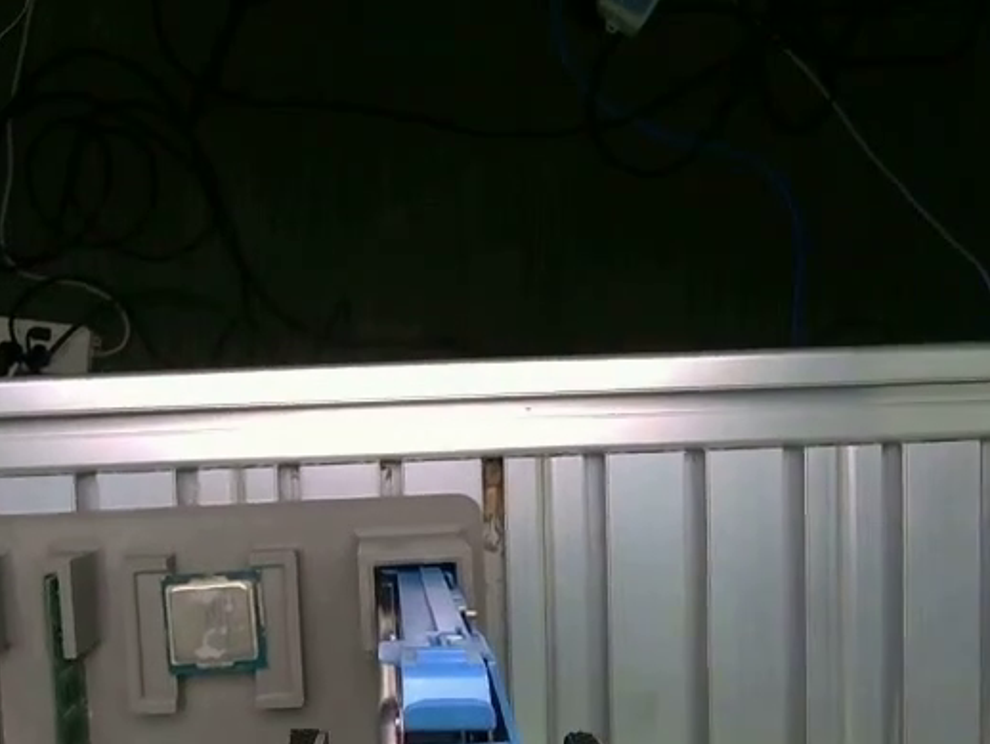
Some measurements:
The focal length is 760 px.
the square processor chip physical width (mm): 35
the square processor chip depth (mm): 276
